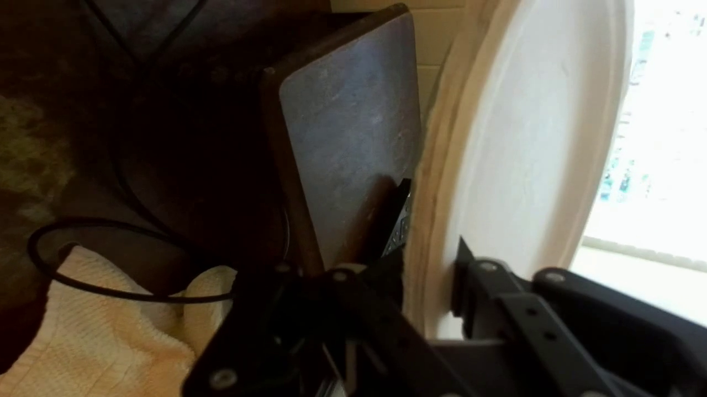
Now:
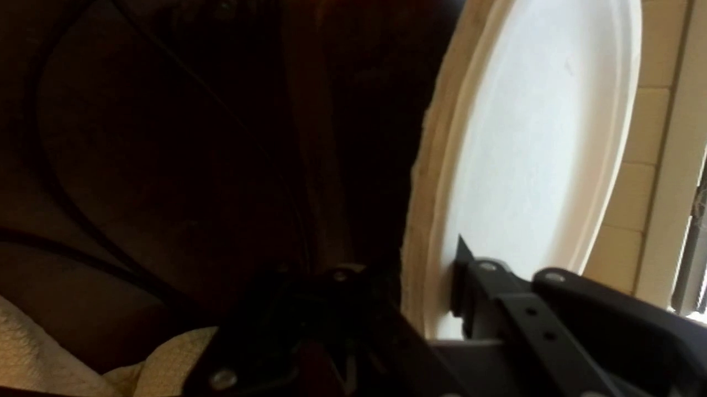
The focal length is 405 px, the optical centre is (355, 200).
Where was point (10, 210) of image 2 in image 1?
[101, 207]
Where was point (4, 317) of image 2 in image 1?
[112, 269]
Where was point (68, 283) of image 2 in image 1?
[136, 246]
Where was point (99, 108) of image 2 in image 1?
[140, 137]
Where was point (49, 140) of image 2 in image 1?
[116, 162]
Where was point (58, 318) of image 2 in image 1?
[133, 268]
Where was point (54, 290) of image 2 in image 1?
[129, 251]
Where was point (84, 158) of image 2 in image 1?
[135, 169]
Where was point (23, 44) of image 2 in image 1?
[96, 108]
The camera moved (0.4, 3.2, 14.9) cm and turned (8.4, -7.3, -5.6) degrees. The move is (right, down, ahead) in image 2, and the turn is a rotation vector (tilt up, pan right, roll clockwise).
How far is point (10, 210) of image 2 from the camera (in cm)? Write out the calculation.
In image 1: (101, 207)
Lens distortion: small
Without the rotation = (101, 207) rotated by (-8.4, 7.3, 5.6) degrees = (164, 243)
Shift in x = 164 - 10 = 154 px
Pixels from centre = 164 - 355 = -191 px
Depth = (focal length * move right - pixels from centre * move ahead) / shift = (405 * 0.4 - (-191) * 14.9) / 154 = (162 - (-2845.9)) / 154 = 3007.9 / 154 = 19.5 cm
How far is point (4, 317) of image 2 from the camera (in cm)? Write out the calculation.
In image 1: (112, 269)
Lens distortion: small
Without the rotation = (112, 269) rotated by (-8.4, 7.3, 5.6) degrees = (163, 304)
Shift in x = 163 - 4 = 159 px
Pixels from centre = 163 - 355 = -192 px
Depth = (focal length * move right - pixels from centre * move ahead) / shift = (405 * 0.4 - (-192) * 14.9) / 159 = (162 - (-2860.8)) / 159 = 3022.8 / 159 = 19.0 cm
